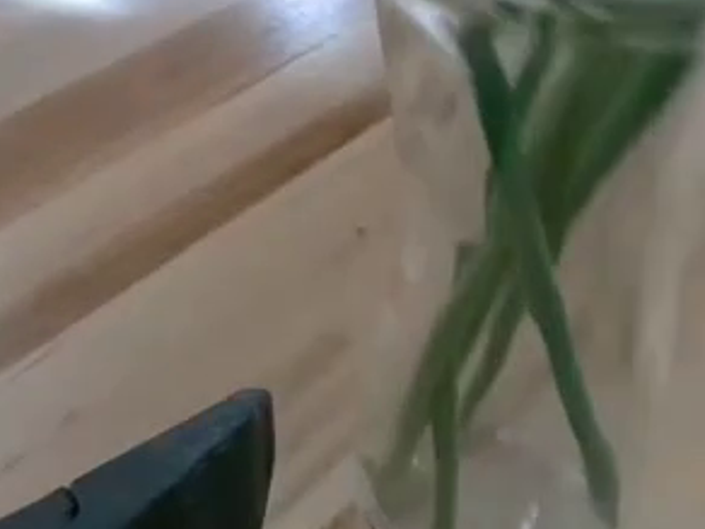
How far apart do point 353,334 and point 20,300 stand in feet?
0.294

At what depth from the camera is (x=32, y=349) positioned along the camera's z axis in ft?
0.687

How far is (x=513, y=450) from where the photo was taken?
18.4cm

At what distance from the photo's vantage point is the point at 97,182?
0.814ft

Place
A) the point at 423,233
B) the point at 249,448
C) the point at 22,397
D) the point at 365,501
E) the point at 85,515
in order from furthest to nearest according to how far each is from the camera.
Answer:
the point at 423,233 → the point at 22,397 → the point at 365,501 → the point at 249,448 → the point at 85,515

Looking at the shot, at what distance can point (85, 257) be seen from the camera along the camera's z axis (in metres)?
0.229

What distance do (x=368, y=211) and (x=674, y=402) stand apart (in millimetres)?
103

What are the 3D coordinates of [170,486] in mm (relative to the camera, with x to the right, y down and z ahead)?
(-17, 22, 77)

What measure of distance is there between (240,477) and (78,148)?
0.190 m

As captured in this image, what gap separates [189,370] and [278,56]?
131 millimetres

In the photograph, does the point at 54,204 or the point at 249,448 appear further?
the point at 54,204

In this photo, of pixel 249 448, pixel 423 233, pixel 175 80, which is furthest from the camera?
pixel 175 80

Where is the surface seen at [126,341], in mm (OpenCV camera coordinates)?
(-58, 20, 210)

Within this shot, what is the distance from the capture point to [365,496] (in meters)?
0.179

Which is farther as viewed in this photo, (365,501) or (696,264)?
(696,264)

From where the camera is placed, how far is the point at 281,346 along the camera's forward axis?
206 millimetres

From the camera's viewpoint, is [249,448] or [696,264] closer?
[249,448]

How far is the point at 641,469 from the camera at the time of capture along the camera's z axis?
17.9 centimetres

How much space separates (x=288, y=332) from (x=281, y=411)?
0.024 metres

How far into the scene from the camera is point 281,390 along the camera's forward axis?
0.198 metres

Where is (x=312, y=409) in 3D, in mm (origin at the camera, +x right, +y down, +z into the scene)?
(-9, 36, 194)

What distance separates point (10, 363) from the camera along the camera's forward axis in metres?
0.207

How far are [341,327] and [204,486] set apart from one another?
127mm
